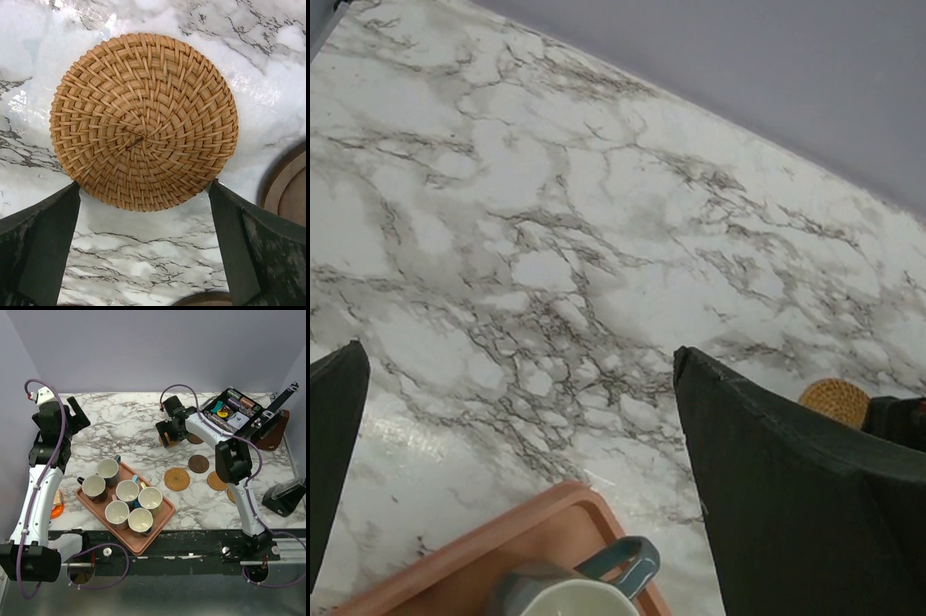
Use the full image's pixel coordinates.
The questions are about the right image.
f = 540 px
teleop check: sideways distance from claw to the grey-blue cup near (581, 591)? Right: 1.1 in.
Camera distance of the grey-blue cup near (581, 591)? 11.2 in.
